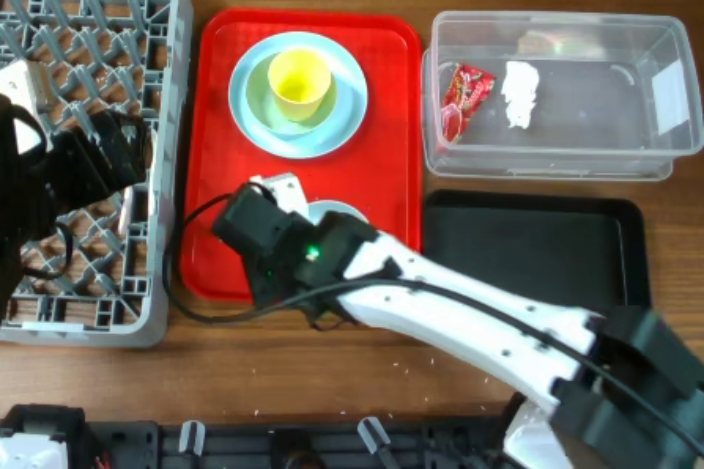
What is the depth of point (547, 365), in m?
0.436
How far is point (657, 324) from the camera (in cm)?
42.6
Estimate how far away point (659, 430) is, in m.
0.440
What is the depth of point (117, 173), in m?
0.613
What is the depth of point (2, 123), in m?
0.495
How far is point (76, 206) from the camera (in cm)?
61.5
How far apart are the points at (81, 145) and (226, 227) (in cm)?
14.4
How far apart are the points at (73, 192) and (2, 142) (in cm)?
11.1
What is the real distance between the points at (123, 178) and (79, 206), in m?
0.045
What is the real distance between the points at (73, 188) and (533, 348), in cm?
37.4
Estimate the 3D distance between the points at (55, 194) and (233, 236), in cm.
15.8
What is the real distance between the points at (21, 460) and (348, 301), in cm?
33.2
